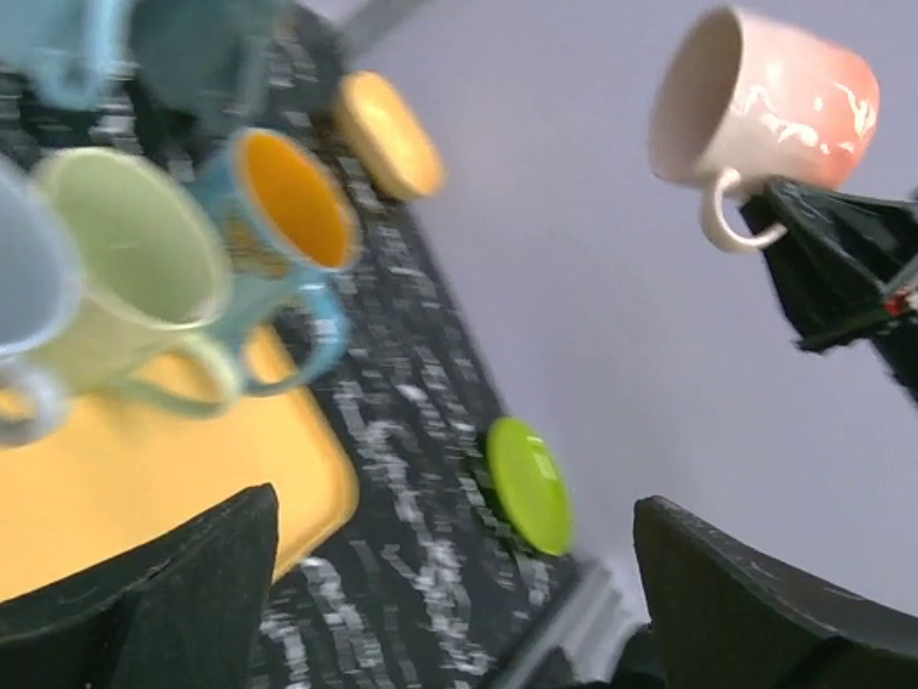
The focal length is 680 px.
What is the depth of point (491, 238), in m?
0.824
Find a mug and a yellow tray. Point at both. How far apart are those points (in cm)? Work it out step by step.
Mug: pixel (761, 100), depth ≈ 32.6 cm
Yellow tray: pixel (0, 522), depth ≈ 28.4 cm
Gap in the image plane ≈ 39.3 cm
Depth gap = 32.6 - 28.4 = 4.2 cm
Straight-line distance = sqrt(gap in the image plane^2 + depth gap^2) = sqrt(39.3^2 + 4.2^2) = 39.5 cm
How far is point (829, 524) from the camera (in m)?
0.725
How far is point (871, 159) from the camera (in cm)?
64.9
